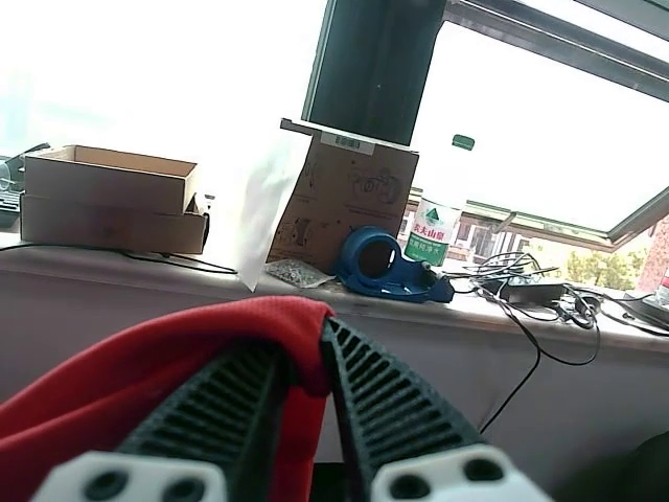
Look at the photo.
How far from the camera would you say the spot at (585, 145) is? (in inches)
38.8 inches
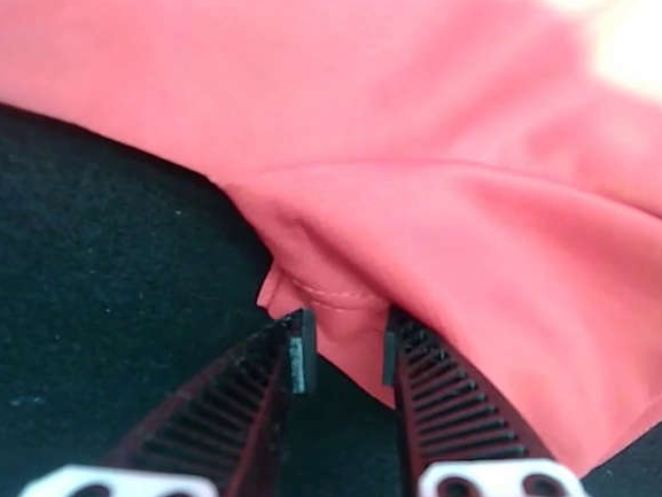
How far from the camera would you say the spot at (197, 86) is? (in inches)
4.8 inches
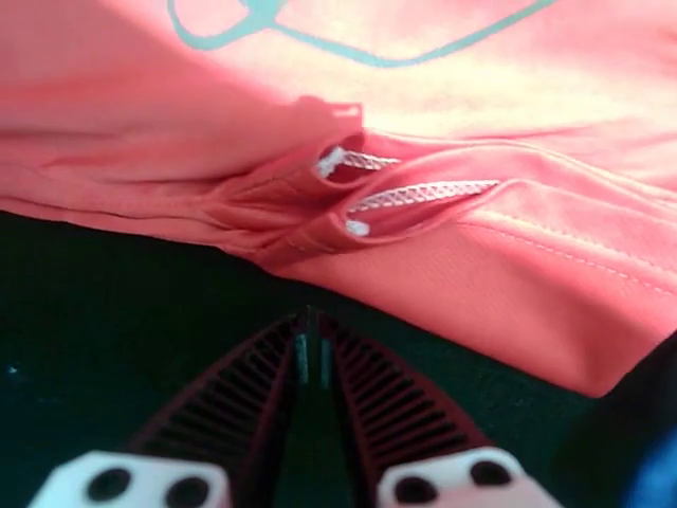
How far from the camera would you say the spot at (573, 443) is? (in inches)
7.8 inches
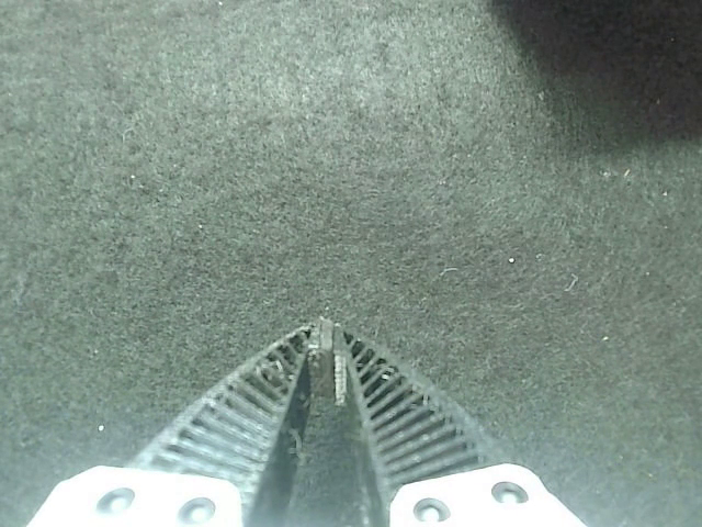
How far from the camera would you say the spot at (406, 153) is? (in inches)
5.8 inches
